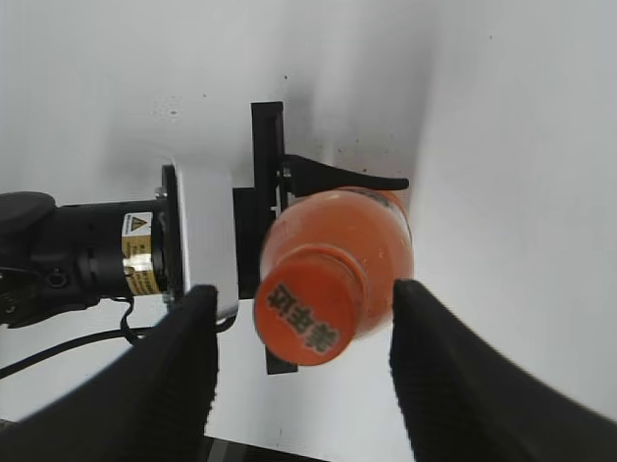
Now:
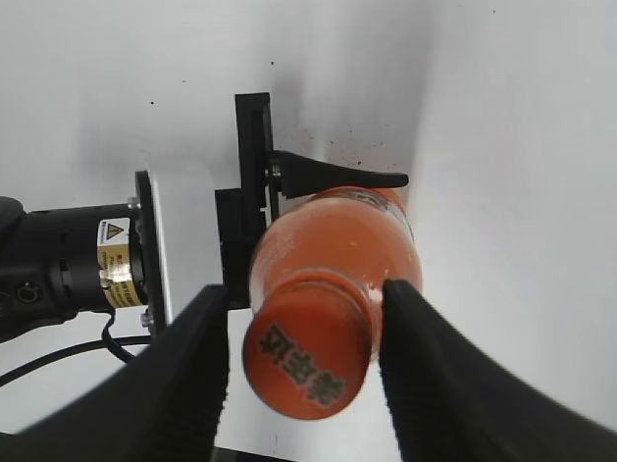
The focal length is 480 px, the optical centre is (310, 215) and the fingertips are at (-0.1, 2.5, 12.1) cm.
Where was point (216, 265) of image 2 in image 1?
[231, 255]
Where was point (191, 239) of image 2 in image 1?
[210, 225]
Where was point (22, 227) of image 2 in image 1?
[53, 219]
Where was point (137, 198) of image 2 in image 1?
[164, 188]
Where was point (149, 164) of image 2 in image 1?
[175, 158]
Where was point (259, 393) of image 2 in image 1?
[265, 341]
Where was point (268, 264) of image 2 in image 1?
[277, 243]
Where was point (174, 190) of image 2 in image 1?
[197, 183]
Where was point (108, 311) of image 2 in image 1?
[127, 300]
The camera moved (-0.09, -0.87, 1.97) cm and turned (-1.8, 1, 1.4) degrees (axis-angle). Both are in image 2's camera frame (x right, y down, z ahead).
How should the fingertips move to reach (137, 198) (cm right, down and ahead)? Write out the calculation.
Same point in image 1: (164, 188)
Lens distortion: small
Without the rotation = (164, 188) rotated by (1.8, -1, -1.4) degrees = (154, 176)
Disparity in y = 176 − 198 = -22 px
Pixels from centre = 176 − 215 = -39 px
Depth = (focal length × move down − pixels from centre × move ahead) / disparity = (480 × (-0.87) − (-39) × 1.97) / (-22) = (-417.6 − (-76.83)) / (-22) = -340.77 / (-22) = 15.5 cm
Right of the camera = (x − centre x) × depth / focal length = (137 − 310) × 15.5 / 480 = -5.6 cm
Down from the camera = (y − centre y) × depth / focal length = (198 − 215) × 15.5 / 480 = -0.5 cm
From the fingertips = (right, down, depth) − fingertips = (-5.6, -0.5, 15.5) − (-0.1, 2.5, 12.1) = (-5.5, -3.0, 3.4) cm
Would closing now pinch that exact spot? no
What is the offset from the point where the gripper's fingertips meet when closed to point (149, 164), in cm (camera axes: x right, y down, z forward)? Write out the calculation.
Same point in image 1: (175, 158)
Lens distortion: small
Without the rotation = (175, 158) rotated by (1.8, -1, -1.4) degrees = (164, 146)
Disparity in y = 146 − 164 = -18 px
Pixels from centre = 146 − 215 = -69 px
Depth = (focal length × move down − pixels from centre × move ahead) / disparity = (480 × (-0.87) − (-69) × 1.97) / (-18) = (-417.6 − (-135.93)) / (-18) = -281.67 / (-18) = 15.6 cm
Right of the camera = (x − centre x) × depth / focal length = (149 − 310) × 15.6 / 480 = -5.2 cm
Down from the camera = (y − centre y) × depth / focal length = (164 − 215) × 15.6 / 480 = -1.7 cm
From the fingertips = (right, down, depth) − fingertips = (-5.2, -1.7, 15.6) − (-0.1, 2.5, 12.1) = (-5.1, -4.2, 3.5) cm
Would closing now pinch that exact spot? no
